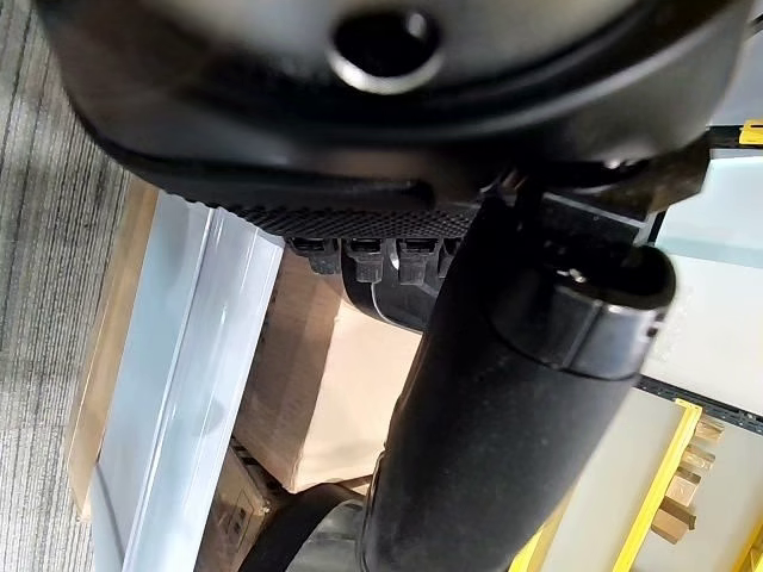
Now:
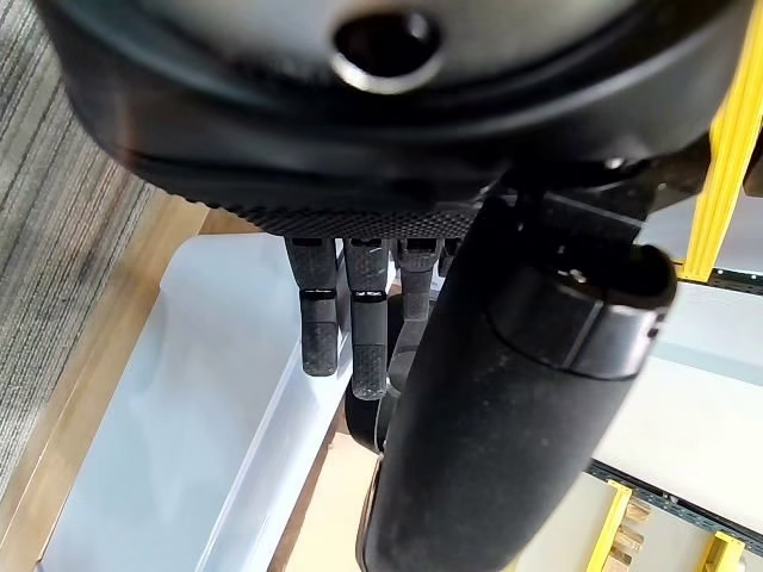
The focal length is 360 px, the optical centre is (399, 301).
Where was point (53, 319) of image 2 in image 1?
[80, 246]
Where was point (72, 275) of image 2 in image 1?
[88, 199]
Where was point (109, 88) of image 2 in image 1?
on the gripper
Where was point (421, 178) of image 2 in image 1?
on the gripper
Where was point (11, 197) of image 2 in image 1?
[13, 120]
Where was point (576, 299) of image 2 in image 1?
on the gripper
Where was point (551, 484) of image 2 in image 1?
on the gripper
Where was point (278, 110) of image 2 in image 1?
on the gripper
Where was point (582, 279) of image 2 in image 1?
on the gripper
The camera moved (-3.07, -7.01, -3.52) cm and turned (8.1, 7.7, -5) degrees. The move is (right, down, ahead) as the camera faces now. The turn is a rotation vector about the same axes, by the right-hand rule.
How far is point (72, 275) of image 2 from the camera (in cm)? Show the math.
Same point in image 1: (88, 199)
Lens distortion: small
Corrected for the turn = (88, 199) rotated by (-8.1, -7.7, 5) degrees = (16, 211)
Parallax in y = 211 - 275 = -64 px
Pixels from centre = 211 - 301 = -90 px
Depth = (focal length · move down - pixels from centre · move ahead) / parallax = (360 · (-7.01) - (-90) · (-3.52)) / (-64) = (-2523.6 - 316.8) / (-64) = -2840.4 / (-64) = 44.4 cm
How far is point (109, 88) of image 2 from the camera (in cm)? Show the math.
Same point in image 1: it moves with the camera, so can't triangulate
Depth ≈ 4.5 cm
